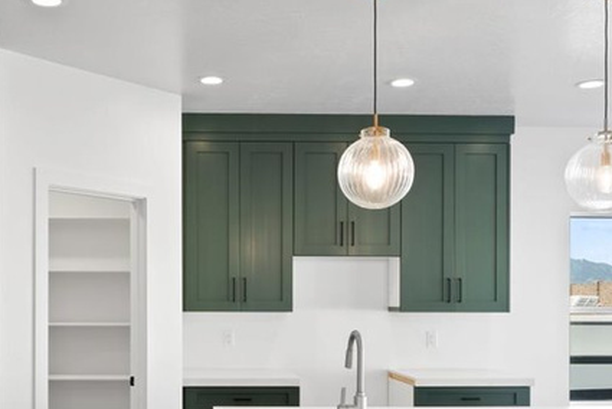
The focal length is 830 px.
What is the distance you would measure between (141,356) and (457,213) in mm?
2425

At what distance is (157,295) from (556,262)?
3.02 m

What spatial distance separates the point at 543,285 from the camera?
620 cm

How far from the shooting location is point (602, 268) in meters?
6.37

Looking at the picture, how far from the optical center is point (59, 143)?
429cm

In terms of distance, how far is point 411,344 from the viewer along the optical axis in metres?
6.04

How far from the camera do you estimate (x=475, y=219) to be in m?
5.86

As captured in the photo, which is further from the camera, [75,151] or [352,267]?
[352,267]

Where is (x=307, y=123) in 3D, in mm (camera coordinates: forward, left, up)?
(5712, 6, 532)

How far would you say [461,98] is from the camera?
5.38 meters

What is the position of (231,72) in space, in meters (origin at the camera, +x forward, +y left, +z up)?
(4.63, 0.42, 0.71)

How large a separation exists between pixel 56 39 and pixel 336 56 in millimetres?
1408

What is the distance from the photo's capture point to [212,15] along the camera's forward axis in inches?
145

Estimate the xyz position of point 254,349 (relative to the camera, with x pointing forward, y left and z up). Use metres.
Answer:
(5.84, 0.37, -1.04)

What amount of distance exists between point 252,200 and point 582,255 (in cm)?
251

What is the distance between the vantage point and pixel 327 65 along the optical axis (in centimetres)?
457

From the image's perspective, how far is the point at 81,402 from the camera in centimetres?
562

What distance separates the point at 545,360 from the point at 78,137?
12.3 feet

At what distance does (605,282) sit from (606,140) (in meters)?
3.20

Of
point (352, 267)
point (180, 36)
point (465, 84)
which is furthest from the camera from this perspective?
point (352, 267)

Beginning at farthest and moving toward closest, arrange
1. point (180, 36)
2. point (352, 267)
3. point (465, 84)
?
1. point (352, 267)
2. point (465, 84)
3. point (180, 36)

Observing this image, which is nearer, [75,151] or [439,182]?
[75,151]

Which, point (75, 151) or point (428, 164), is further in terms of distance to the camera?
point (428, 164)
